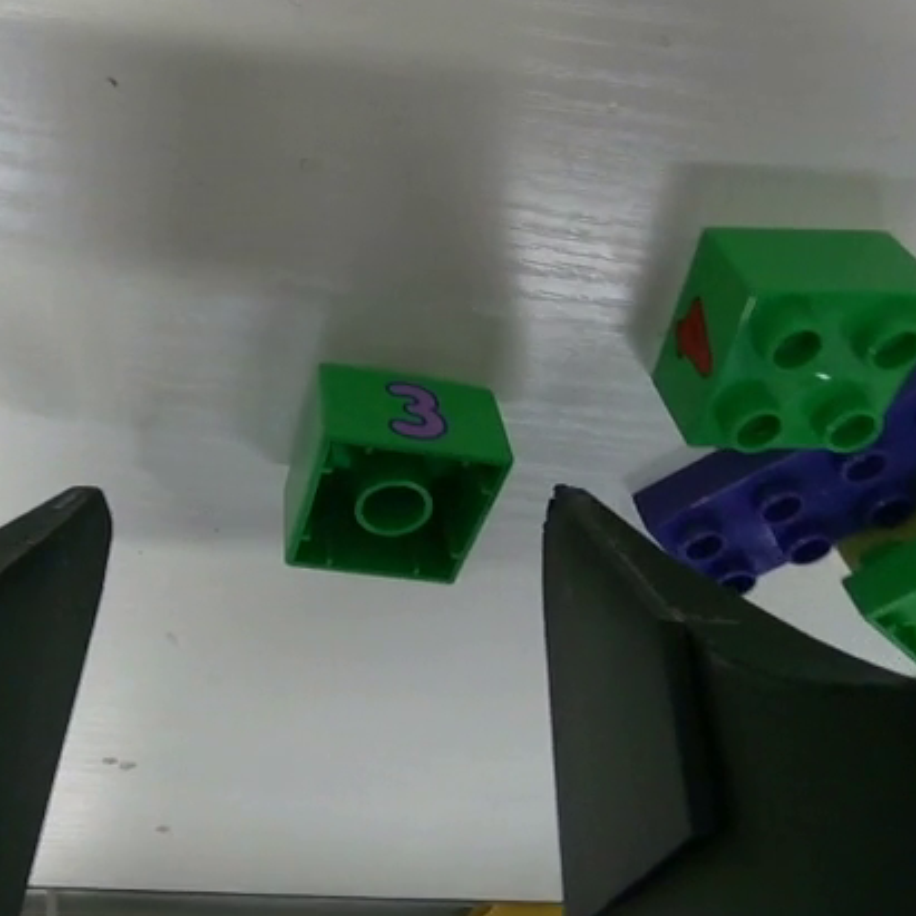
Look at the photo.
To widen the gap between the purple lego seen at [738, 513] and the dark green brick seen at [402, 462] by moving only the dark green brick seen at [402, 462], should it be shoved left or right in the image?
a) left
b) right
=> a
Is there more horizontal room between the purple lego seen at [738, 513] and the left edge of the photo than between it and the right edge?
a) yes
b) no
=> a
